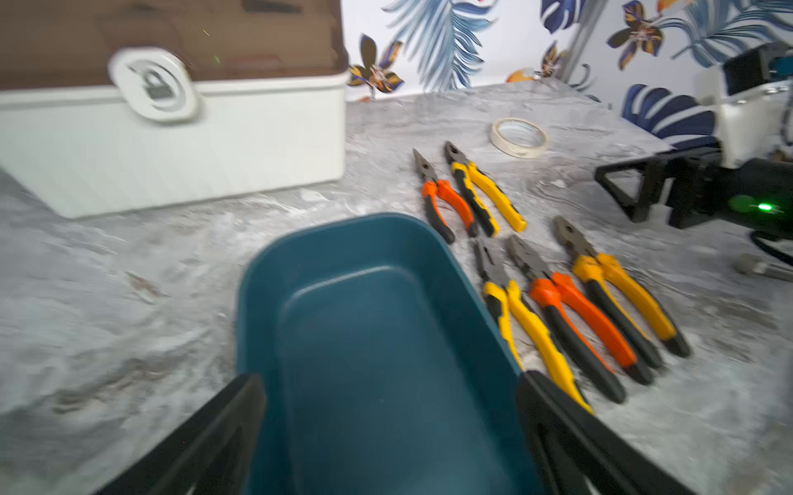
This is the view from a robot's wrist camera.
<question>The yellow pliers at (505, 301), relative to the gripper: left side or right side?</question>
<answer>right</answer>
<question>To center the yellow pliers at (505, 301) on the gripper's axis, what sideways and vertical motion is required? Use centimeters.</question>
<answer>10.9 to the right, 8.5 down</answer>
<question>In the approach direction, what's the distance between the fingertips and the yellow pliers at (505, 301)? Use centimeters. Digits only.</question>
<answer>14.4</answer>
